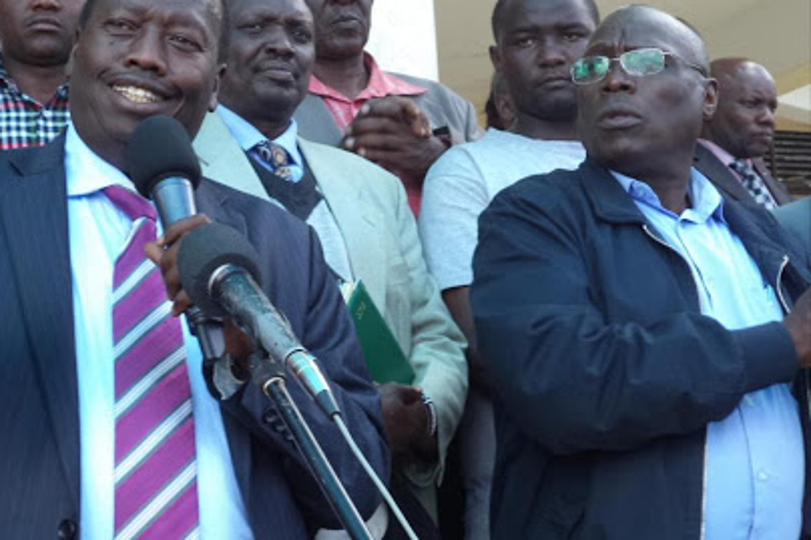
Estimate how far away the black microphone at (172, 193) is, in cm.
238.9
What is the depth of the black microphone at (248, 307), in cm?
213.1
